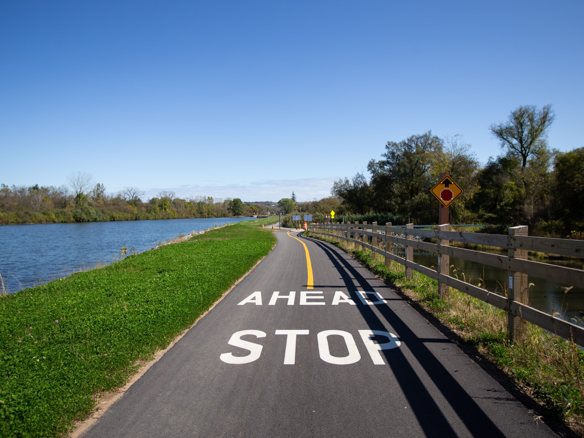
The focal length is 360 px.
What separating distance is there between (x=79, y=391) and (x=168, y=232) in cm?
5315

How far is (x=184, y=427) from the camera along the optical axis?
3003 mm

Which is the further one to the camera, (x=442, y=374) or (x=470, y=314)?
(x=470, y=314)

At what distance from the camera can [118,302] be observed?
6.91m

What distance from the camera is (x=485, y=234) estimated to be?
500 cm

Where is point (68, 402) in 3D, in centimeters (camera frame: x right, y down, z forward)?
(-200, 164, 324)

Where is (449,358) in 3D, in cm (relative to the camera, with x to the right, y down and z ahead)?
(193, 171, 434)

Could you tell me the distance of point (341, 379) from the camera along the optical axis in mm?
3836

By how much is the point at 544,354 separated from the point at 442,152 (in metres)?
52.5

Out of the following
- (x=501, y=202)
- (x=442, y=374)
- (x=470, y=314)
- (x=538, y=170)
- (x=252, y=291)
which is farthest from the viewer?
(x=501, y=202)

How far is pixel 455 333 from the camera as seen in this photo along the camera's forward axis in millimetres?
5283

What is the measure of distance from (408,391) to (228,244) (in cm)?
1793

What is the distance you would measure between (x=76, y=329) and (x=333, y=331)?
12.3 ft

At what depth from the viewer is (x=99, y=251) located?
27.0 meters

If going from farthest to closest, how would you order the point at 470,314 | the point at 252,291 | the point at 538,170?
the point at 538,170 > the point at 252,291 > the point at 470,314

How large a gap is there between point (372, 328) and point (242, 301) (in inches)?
121

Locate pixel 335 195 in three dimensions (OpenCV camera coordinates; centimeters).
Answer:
(825, -442, 6730)

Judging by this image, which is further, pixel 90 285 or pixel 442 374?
pixel 90 285

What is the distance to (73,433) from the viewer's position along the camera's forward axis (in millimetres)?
2990

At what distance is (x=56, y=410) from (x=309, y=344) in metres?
2.90

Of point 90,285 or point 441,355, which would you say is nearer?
point 441,355

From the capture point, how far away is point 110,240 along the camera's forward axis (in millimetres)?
37925

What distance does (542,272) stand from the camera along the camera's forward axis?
3.85 m
